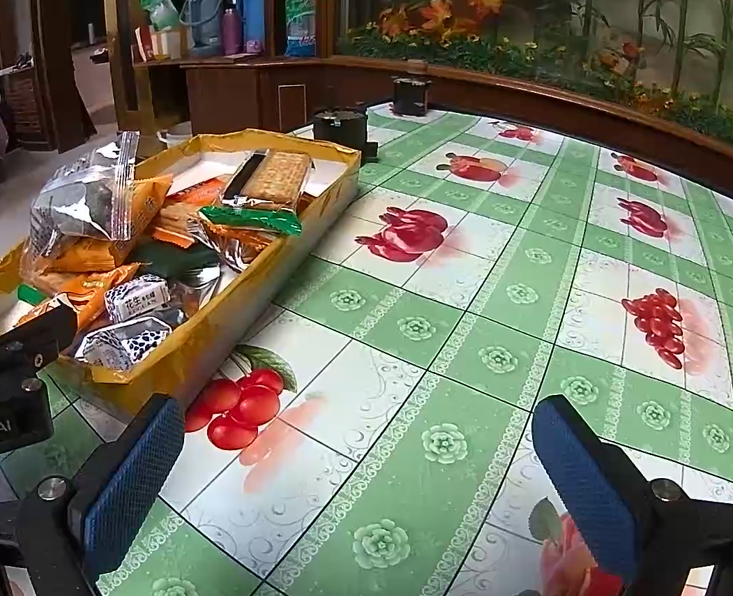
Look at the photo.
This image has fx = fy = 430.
**Question:** Does the camera see the green fruit-patterned table @ (504,294) from a shorter distance than the surface at (77,106)? True or false?
**Answer:** true

**Question:** How far from the green fruit-patterned table @ (504,294) is the surface at (688,262)?
**Answer:** 22.6 centimeters

**Question:** How far is the surface at (688,262) from where the picture was taken?
**Answer:** 33.1 centimeters

**Question:** Is the camera closer to the surface at (469,322) than to the surface at (562,123)? True or false?
**Answer:** true

**Question:** Need the closer of the surface at (601,352) and the surface at (611,421) to the camera.
**Answer:** the surface at (611,421)

